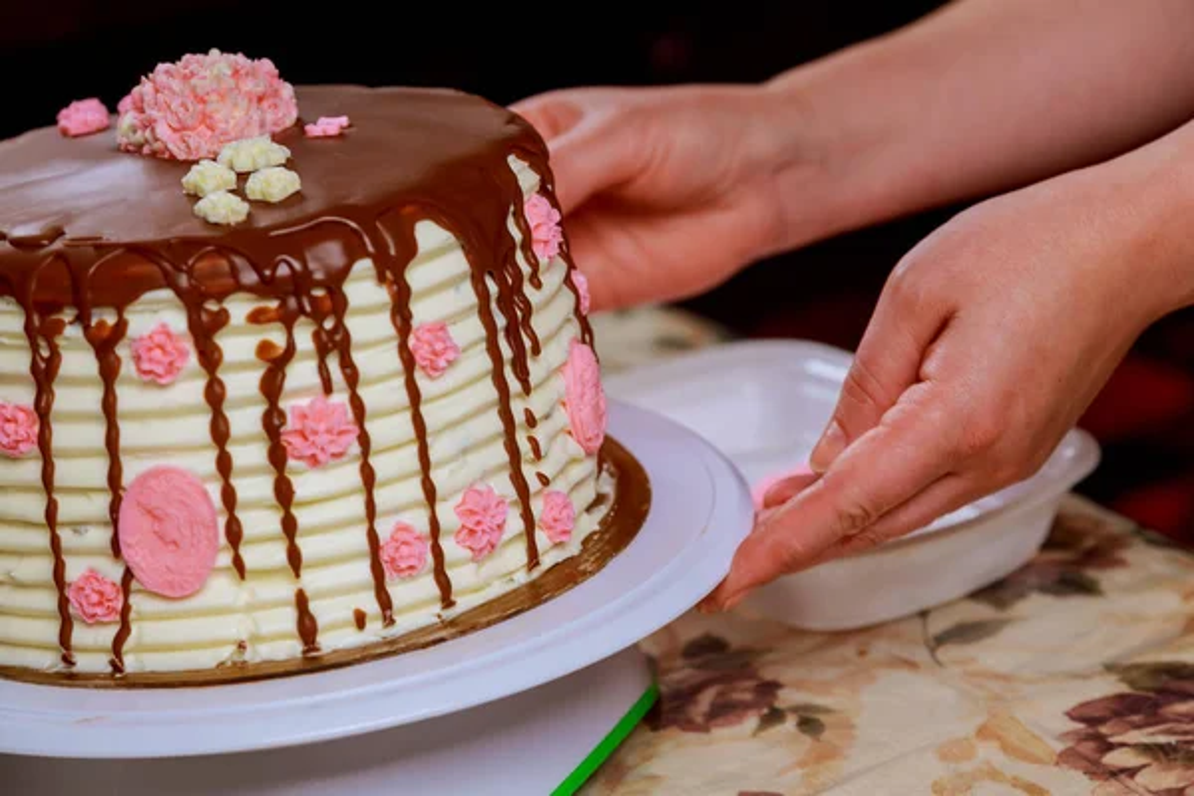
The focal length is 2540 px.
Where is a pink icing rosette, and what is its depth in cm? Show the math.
Pixel: (205, 106)
Endpoints: (118, 124), (293, 88)
Span in the image = √((293 - 118)² + (124 - 88)²) = 179 px
Actual span ≈ 5.8 cm
Distance from the camera = focal length × actual span / span in the image = 2540 × 5.8 / 179 = 82.3 cm
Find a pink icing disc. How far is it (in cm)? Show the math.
Pixel: (170, 532)
Endpoints: (160, 466), (178, 596)
Span in the image = √((178 - 160)² + (596 - 466)²) = 131 px
Actual span ≈ 3.9 cm
Distance from the camera = focal length × actual span / span in the image = 2540 × 3.9 / 131 = 75.6 cm
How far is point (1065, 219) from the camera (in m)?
0.88
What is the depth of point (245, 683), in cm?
76.2
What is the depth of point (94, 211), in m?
0.78
